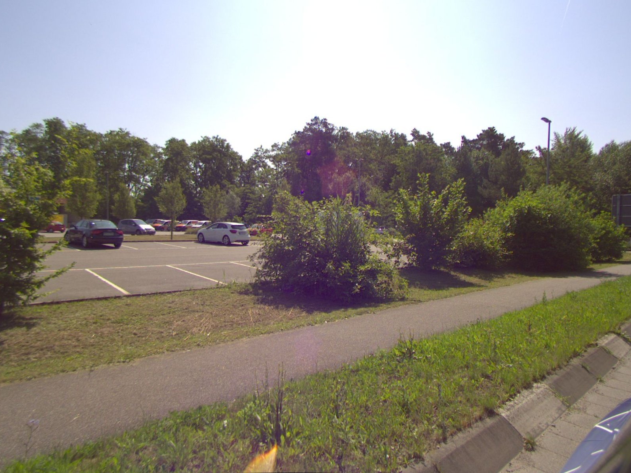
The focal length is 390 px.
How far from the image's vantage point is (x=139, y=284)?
32.8 ft

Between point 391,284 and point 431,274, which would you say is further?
point 431,274

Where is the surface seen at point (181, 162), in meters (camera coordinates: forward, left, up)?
(77.42, 27.14, 14.46)

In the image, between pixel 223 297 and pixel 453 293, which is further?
pixel 453 293

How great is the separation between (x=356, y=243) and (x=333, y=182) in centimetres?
5274

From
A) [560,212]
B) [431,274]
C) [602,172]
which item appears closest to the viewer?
[431,274]

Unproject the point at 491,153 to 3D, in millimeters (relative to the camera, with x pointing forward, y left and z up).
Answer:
(63980, -27862, 12688)

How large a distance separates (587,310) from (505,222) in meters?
12.8

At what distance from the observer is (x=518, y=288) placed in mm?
11931

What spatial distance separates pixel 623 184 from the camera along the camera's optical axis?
5615cm

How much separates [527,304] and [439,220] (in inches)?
229

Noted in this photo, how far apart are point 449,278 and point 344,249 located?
18.2 ft

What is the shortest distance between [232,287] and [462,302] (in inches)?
218

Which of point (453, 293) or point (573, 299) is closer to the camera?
point (573, 299)

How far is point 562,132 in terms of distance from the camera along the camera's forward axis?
3203 inches

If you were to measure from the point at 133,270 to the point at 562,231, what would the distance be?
728 inches

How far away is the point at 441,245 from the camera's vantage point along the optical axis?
14774mm

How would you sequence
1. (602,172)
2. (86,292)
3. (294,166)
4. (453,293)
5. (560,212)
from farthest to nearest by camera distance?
(294,166), (602,172), (560,212), (453,293), (86,292)

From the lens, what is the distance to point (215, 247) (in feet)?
73.6

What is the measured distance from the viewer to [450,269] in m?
15.9

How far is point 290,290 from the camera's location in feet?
33.1

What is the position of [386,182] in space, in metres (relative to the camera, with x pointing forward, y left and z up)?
(70.21, -12.53, 9.26)

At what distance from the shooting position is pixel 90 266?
502 inches
